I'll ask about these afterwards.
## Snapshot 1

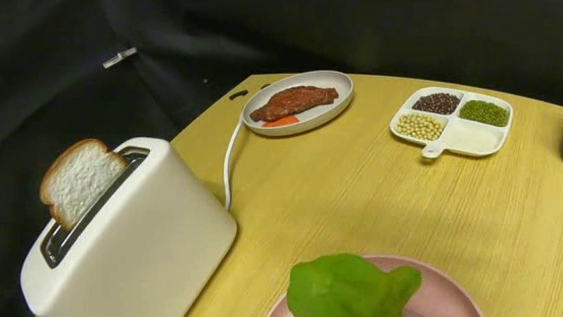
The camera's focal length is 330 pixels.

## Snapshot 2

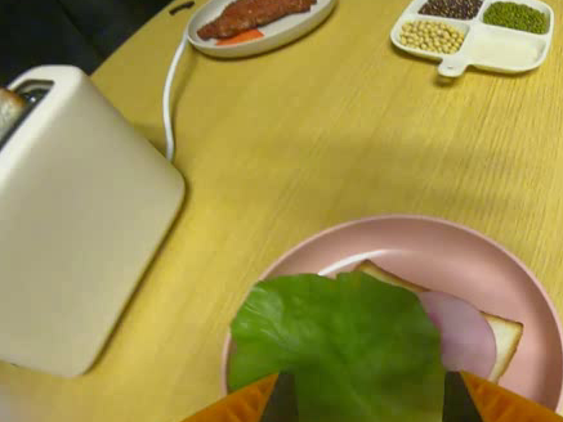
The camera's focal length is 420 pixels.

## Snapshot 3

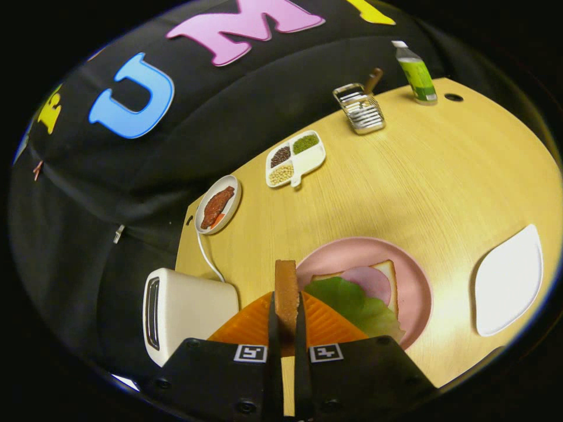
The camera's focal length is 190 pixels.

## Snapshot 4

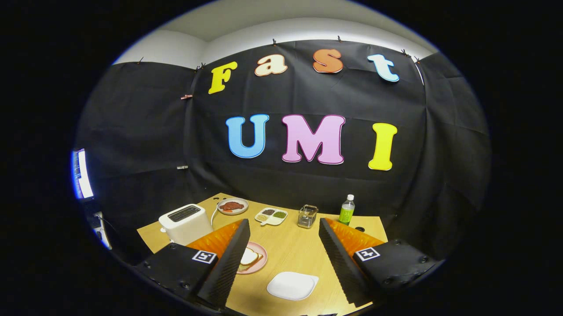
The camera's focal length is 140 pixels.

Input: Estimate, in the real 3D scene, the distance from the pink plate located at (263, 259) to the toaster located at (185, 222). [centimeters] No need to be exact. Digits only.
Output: 33
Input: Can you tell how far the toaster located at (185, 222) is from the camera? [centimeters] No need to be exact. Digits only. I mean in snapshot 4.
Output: 40
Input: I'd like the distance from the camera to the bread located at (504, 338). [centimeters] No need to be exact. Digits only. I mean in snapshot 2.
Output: 21
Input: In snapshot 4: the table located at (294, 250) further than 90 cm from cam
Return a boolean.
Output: false
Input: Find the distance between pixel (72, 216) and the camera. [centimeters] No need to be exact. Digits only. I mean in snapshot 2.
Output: 27
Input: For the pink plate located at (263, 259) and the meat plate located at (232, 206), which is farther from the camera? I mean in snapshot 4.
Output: meat plate
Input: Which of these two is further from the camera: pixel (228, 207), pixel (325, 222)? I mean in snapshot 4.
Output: pixel (228, 207)
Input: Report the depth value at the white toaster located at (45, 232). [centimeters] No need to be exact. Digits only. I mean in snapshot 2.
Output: 25
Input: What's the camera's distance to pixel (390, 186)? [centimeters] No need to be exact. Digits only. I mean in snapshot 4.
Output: 66
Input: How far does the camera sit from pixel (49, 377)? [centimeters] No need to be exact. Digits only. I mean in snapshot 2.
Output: 35
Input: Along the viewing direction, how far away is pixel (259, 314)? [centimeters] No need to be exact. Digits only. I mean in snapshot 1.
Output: 31
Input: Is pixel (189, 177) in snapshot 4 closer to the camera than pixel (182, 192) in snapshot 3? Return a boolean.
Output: false
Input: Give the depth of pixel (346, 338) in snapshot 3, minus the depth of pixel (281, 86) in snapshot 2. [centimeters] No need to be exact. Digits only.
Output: -35
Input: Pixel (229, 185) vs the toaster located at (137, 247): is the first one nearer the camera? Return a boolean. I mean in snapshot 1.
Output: false
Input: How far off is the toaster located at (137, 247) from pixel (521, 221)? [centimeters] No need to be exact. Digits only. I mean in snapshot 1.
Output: 39
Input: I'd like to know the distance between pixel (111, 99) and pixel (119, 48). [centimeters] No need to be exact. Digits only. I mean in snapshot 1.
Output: 19
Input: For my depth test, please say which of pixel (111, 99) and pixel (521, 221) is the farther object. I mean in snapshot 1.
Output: pixel (111, 99)
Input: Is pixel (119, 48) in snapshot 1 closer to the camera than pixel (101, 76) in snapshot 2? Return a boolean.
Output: false
